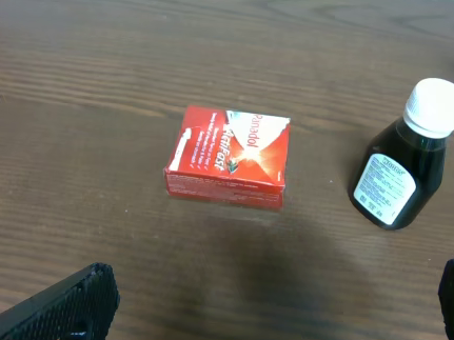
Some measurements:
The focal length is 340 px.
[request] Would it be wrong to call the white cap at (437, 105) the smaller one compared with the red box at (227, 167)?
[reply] No.
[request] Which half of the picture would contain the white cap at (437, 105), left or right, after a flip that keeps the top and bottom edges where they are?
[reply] Left.
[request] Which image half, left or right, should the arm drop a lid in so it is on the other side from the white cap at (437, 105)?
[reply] Left.
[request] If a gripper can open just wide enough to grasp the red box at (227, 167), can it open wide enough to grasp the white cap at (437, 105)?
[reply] Yes.
